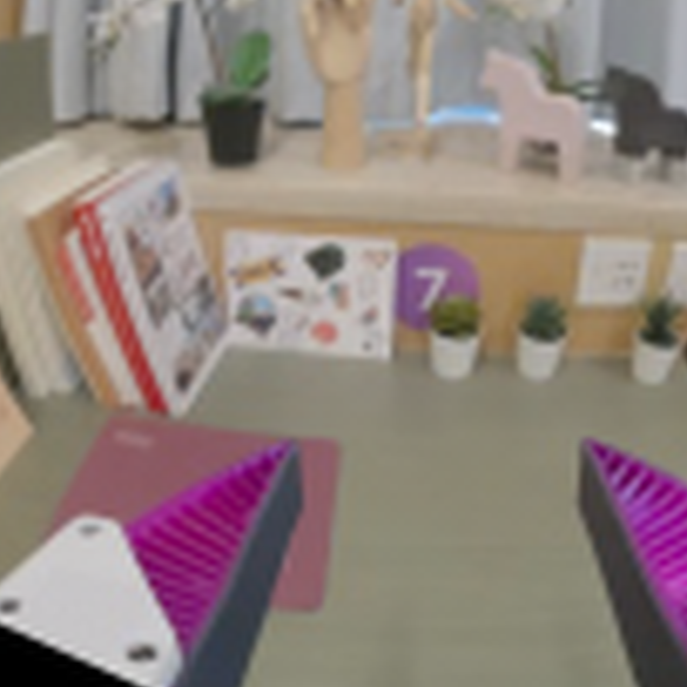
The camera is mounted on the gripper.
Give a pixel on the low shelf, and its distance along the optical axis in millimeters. (488,165), 745 millimetres
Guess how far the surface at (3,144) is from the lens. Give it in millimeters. 570 millimetres
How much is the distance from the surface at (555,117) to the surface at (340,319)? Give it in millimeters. 367 millimetres
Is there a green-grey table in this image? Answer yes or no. yes
